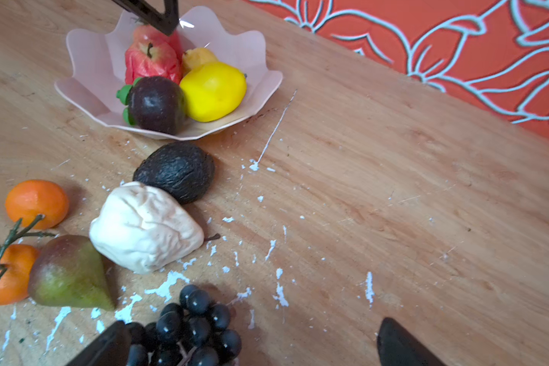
The true width of the big lemon at pixel [213, 86] is 73 mm.
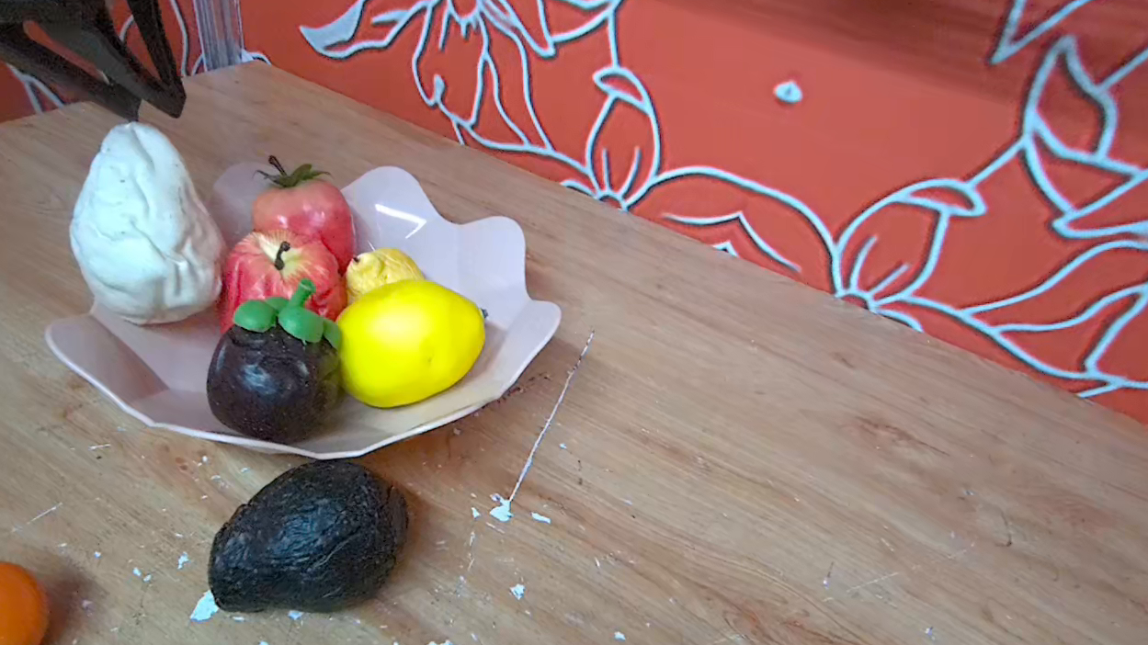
The true width of the avocado at pixel [307, 546] is 76 mm.
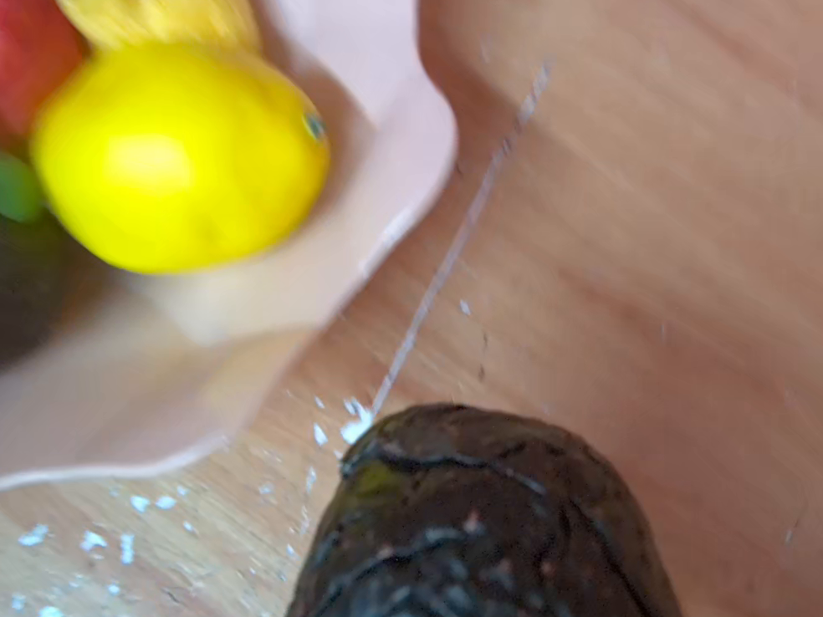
The true width of the yellow lemon at pixel [177, 146] is 77 mm.
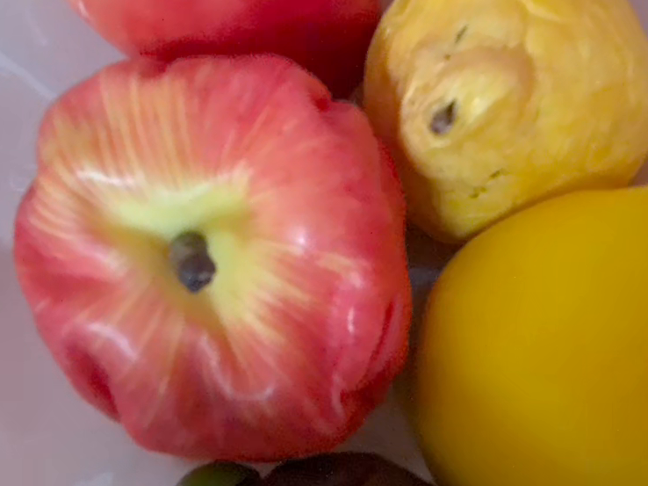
The true width of the red apple at pixel [212, 269] is 60 mm.
